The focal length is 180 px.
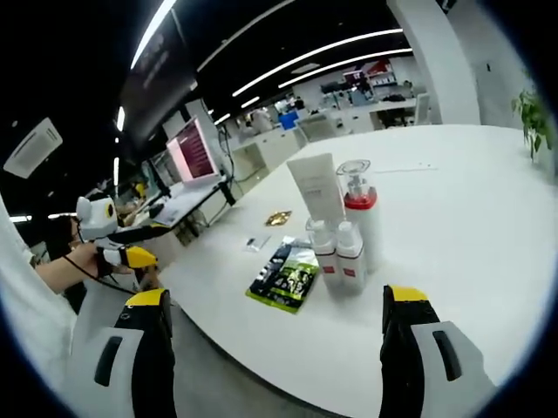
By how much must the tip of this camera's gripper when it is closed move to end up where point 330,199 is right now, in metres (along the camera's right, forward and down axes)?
(0.058, 0.098, -0.068)

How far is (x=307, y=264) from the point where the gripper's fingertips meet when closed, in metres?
0.201

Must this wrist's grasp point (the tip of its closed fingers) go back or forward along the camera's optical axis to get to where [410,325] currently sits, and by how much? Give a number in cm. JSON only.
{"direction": "back", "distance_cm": 7.2}

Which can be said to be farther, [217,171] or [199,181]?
[199,181]

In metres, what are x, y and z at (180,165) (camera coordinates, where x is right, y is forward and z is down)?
(-0.433, 0.749, -0.201)

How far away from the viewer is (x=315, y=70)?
4510mm

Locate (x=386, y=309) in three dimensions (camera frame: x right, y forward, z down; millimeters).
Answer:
(65, 82, 58)

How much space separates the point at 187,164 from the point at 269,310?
68.0 cm

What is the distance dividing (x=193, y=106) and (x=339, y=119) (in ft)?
12.424

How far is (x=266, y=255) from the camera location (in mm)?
397

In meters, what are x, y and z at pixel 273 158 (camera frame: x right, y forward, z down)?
(-0.043, 2.995, -0.848)

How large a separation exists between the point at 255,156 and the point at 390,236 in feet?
12.089

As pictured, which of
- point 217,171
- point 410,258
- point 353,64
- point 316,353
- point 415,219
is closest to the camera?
point 316,353

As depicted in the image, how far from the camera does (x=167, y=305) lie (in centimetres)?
8.9

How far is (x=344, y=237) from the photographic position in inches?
7.50

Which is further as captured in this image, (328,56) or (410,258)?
(328,56)

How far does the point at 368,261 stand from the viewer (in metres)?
0.238

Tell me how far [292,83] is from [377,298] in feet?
20.743

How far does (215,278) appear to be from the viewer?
1.297 feet

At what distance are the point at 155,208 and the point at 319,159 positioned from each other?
751 millimetres

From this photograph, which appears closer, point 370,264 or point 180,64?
point 370,264

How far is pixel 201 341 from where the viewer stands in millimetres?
260

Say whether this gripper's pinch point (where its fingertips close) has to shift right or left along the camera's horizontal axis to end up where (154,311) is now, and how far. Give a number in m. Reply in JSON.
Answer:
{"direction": "left", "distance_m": 0.074}

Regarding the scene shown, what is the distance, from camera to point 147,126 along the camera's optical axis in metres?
0.587

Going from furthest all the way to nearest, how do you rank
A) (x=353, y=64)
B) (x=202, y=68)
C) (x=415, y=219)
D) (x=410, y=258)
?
1. (x=353, y=64)
2. (x=202, y=68)
3. (x=415, y=219)
4. (x=410, y=258)

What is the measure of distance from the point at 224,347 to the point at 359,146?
895 mm

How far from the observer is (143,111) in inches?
21.50
